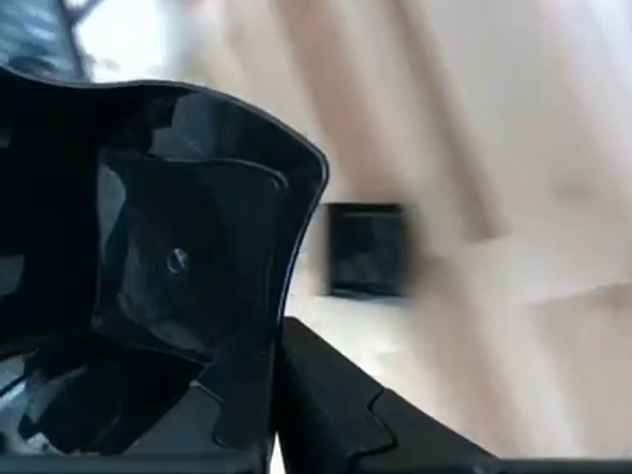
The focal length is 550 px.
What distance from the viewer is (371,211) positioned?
0.359 metres

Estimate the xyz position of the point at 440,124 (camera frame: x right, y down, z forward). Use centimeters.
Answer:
(7.0, -6.5, 33.4)

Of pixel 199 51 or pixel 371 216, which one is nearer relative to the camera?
pixel 371 216

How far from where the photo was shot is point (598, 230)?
297 mm

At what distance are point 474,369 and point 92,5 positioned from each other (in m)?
0.457

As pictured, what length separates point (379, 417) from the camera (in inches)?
2.68

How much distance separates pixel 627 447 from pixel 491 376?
7.0 centimetres

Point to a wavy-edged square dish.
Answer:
[128, 247]

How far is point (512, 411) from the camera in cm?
32.7

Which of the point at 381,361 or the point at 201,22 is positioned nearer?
the point at 381,361

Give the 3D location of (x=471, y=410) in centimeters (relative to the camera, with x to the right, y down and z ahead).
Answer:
(9.0, 10.3, 33.9)

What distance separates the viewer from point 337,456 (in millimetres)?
66

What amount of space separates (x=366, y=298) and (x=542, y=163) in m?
0.127

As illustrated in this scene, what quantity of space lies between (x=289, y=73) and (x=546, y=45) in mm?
161

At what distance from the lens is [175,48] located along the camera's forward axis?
1.468 feet

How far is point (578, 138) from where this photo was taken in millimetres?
298

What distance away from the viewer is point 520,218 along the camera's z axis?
1.036 ft

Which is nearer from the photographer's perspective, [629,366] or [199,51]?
[629,366]
